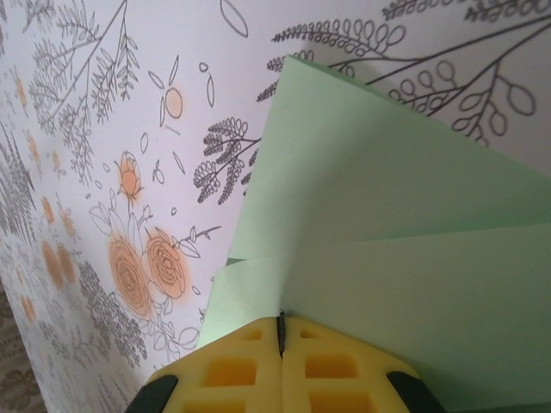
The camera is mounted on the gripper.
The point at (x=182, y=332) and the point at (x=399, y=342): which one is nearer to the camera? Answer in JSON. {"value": "point at (x=399, y=342)"}
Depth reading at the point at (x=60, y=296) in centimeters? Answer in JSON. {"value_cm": 27.0}
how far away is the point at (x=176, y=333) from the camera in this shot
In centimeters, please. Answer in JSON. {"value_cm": 14.3}
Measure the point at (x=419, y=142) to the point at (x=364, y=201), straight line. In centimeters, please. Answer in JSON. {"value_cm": 1.5}
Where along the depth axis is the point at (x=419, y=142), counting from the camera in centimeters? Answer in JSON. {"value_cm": 5.7}
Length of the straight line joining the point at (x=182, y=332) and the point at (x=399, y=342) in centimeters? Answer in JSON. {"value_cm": 9.8}
